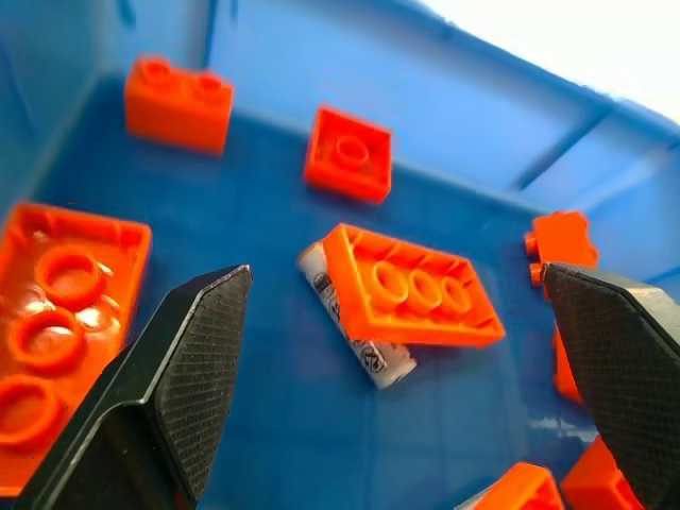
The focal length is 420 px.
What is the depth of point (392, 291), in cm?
14.5
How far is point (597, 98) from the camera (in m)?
0.180
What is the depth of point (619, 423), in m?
0.071
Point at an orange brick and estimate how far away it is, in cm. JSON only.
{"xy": [405, 292], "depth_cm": 14.5}
